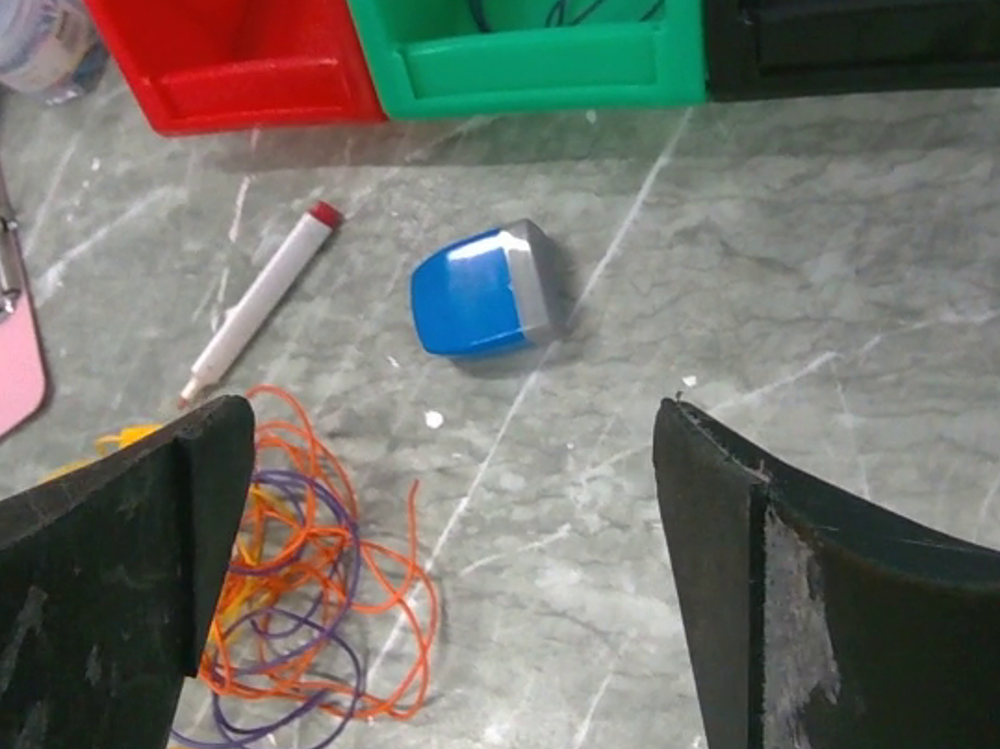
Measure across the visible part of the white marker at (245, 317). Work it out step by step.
Actual size: about 10.9 cm
Edges: (180, 401), (332, 207)
Size in the image = sqrt((332 - 180)^2 + (401 - 207)^2) = 246 px
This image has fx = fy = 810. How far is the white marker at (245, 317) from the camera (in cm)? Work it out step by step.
Distance = focal length * actual size / size in the image = 810 * 10.9 / 246 = 35.9 cm
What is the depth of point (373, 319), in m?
0.332
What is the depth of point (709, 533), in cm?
11.3
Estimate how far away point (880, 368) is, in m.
0.255
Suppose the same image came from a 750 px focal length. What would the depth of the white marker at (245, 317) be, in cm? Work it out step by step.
Distance = focal length * actual size / size in the image = 750 * 10.9 / 246 = 33.2 cm
